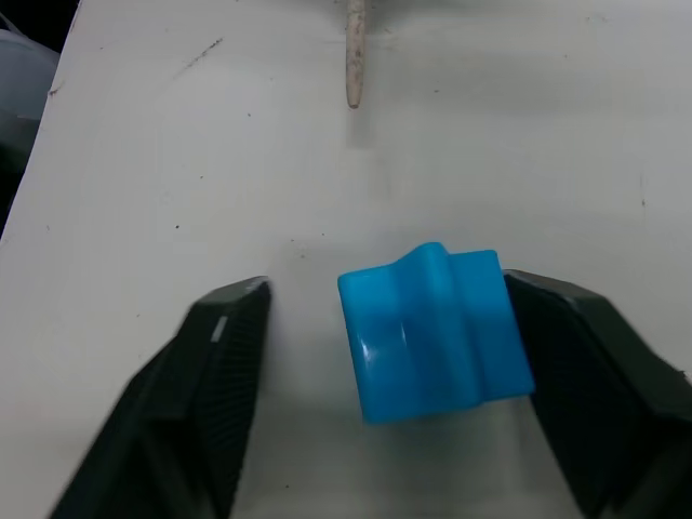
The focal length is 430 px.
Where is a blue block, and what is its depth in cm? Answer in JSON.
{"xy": [436, 340], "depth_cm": 7.7}
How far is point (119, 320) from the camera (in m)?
0.099
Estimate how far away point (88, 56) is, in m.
0.128
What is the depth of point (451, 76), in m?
0.125
